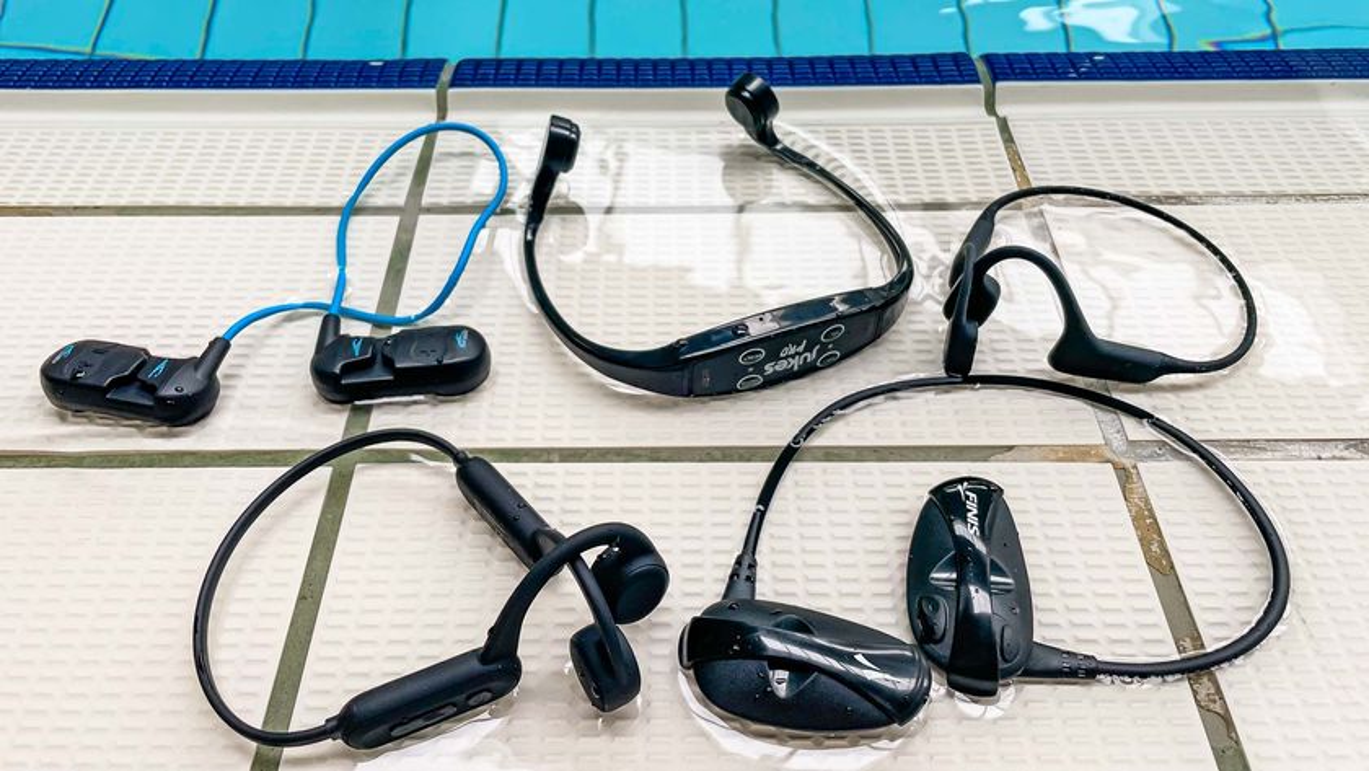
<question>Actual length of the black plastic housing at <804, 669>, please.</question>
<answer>about 7.1 cm</answer>
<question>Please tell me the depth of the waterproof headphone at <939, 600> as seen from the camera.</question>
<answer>about 41.9 cm</answer>
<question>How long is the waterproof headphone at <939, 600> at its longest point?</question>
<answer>about 17.4 cm</answer>
